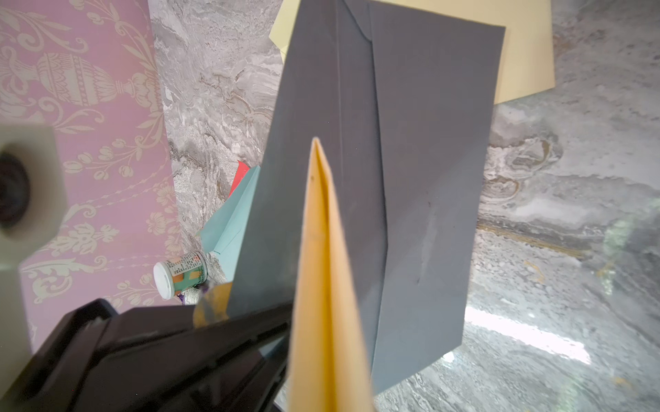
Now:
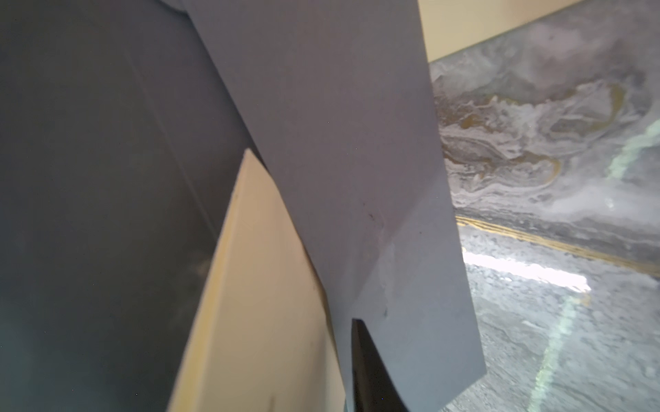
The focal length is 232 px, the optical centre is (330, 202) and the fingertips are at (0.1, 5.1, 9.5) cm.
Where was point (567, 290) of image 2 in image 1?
[528, 271]
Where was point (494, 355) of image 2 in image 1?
[481, 332]
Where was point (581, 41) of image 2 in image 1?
[525, 116]
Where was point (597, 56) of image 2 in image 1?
[533, 124]
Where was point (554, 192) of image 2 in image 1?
[516, 202]
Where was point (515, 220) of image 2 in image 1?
[493, 221]
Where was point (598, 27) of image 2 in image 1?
[533, 110]
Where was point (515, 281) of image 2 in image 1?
[495, 266]
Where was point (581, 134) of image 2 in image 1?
[529, 166]
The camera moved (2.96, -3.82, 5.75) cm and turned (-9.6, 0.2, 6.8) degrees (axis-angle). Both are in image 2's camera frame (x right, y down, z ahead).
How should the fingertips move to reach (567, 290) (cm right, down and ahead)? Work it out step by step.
Match in image 1: (528, 271)
Lens distortion: small
Without the rotation = (528, 271) rotated by (9.6, -0.2, -6.8) degrees = (526, 207)
Disparity in y = 207 − 290 = -83 px
Pixels from centre = 207 − 202 = 5 px
Depth = (focal length × move down − pixels from centre × move ahead) ÷ disparity = (232 × (-3.82) − 5 × 5.75) ÷ (-83) = (-886.24 − 28.75) ÷ (-83) = -914.99 ÷ (-83) = 11.0 cm
Right of the camera ≈ 11.3 cm
Down from the camera ≈ 3.9 cm
From the fingertips = (right, down, depth) − fingertips = (11.3, 3.9, 11.0) − (0.1, 5.1, 9.5) = (11.2, -1.2, 1.5) cm
Is that point where the fingertips would close? no
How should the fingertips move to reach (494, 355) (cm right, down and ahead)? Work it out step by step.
Match in image 1: (481, 332)
Lens distortion: small
Without the rotation = (481, 332) rotated by (9.6, -0.2, -6.8) degrees = (481, 268)
Disparity in y = 268 − 355 = -87 px
Pixels from centre = 268 − 202 = 66 px
Depth = (focal length × move down − pixels from centre × move ahead) ÷ disparity = (232 × (-3.82) − 66 × 5.75) ÷ (-87) = (-886.24 − 379.5) ÷ (-87) = -1265.74 ÷ (-87) = 14.5 cm
Right of the camera ≈ 10.3 cm
Down from the camera ≈ 9.0 cm
From the fingertips = (right, down, depth) − fingertips = (10.3, 9.0, 14.5) − (0.1, 5.1, 9.5) = (10.2, 3.9, 5.0) cm
Is that point where the fingertips would close? no
